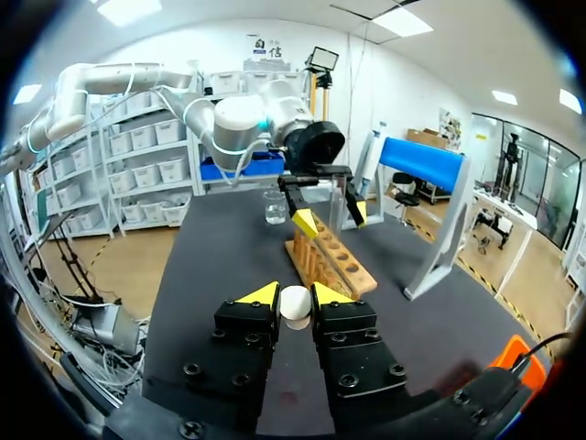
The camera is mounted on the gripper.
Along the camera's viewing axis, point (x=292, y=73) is 156.0 cm out.
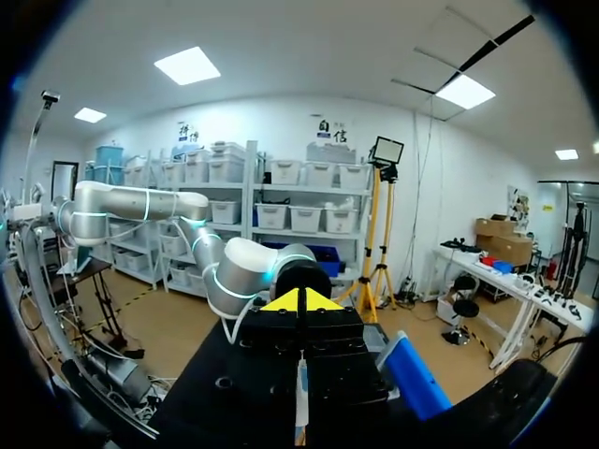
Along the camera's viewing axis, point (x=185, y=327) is 144.1 cm out.
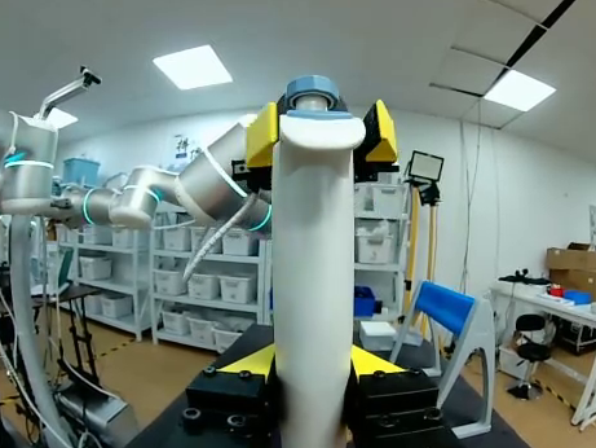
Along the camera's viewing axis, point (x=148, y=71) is 206.9 cm out.
